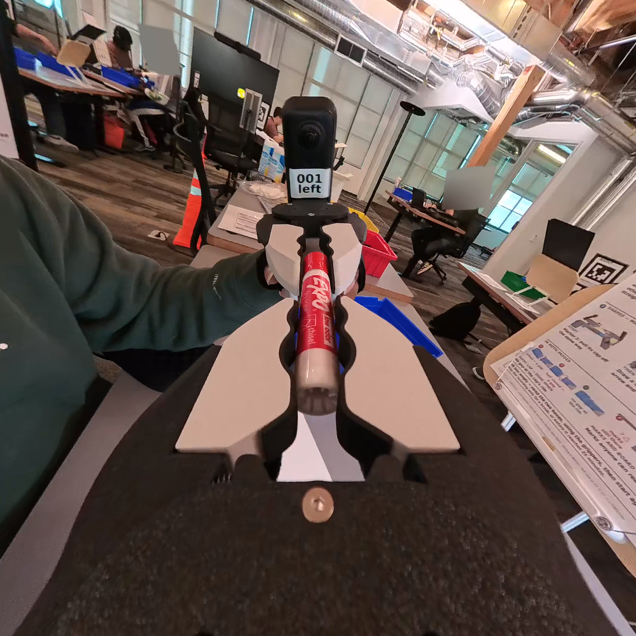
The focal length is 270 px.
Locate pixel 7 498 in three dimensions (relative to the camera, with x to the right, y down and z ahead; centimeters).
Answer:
(-28.6, 16.6, 24.6)

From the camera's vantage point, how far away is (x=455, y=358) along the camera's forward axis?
2.409 meters

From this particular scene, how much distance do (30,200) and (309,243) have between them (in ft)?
0.919

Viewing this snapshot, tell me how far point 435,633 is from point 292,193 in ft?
0.951

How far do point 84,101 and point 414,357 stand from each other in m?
4.311

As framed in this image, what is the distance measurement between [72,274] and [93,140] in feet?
13.914

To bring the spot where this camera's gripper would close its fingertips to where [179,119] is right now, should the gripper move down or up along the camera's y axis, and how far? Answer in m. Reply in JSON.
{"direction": "up", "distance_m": 2.429}

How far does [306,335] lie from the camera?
109 mm

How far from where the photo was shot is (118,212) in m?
2.328

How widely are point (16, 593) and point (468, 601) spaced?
370 mm

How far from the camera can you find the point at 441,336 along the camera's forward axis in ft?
8.909

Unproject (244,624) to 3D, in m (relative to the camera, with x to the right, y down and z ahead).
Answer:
(-0.010, 0.043, 0.037)

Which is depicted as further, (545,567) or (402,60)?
(402,60)

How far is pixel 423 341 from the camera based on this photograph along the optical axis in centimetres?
62.3

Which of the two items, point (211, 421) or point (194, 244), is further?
point (194, 244)

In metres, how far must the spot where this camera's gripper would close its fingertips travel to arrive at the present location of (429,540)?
0.111

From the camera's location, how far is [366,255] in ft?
3.212

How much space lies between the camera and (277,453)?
0.075 metres

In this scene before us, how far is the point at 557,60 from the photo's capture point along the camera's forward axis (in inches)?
116.35

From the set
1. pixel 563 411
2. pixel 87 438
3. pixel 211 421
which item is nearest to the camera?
pixel 211 421

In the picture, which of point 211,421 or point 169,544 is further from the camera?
point 211,421

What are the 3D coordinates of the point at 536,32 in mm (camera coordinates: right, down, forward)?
(2276, -2974, 2784)

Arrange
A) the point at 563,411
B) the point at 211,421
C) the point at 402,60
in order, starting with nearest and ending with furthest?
the point at 211,421
the point at 563,411
the point at 402,60

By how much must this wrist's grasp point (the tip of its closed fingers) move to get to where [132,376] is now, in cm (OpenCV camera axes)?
(-27.5, 9.6, 25.2)

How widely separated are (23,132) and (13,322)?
2.096 feet

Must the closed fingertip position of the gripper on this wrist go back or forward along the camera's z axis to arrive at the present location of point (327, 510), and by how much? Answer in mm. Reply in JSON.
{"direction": "back", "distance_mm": 93}

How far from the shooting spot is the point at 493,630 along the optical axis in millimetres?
37
